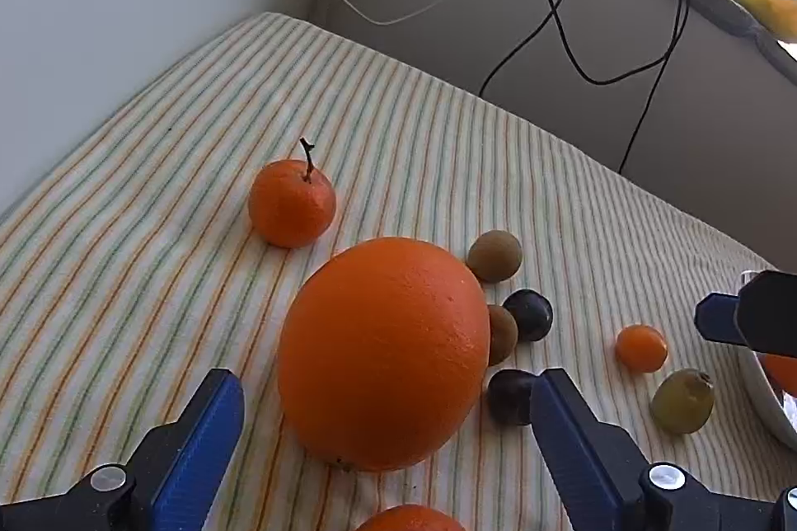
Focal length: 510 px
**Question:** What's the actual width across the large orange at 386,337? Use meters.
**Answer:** 0.058 m.

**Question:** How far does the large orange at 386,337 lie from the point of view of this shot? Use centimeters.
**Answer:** 12.9 cm.

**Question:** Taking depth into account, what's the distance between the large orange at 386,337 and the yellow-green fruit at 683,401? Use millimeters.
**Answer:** 171 mm.

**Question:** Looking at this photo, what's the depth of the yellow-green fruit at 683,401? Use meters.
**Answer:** 0.207 m.

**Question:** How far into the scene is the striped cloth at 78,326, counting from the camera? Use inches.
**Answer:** 5.9 in.

